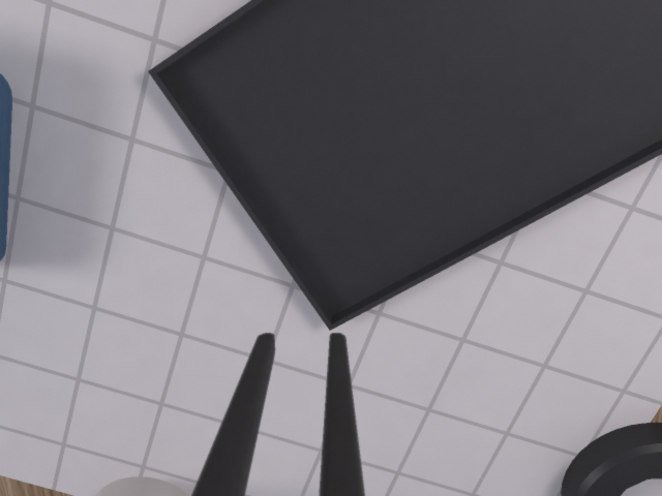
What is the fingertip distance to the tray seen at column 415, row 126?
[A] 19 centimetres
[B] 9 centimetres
[A] 19 centimetres
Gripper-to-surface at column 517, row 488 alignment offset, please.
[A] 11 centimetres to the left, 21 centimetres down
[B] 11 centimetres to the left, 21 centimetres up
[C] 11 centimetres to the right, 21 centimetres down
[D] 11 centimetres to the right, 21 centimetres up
[C] 11 centimetres to the right, 21 centimetres down
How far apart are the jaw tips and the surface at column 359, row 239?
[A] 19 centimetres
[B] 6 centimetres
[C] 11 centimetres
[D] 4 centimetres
[A] 19 centimetres
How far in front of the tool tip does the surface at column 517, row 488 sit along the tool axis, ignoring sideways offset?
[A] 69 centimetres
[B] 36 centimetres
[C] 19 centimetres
[C] 19 centimetres
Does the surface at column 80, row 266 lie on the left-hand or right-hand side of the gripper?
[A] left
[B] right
[A] left
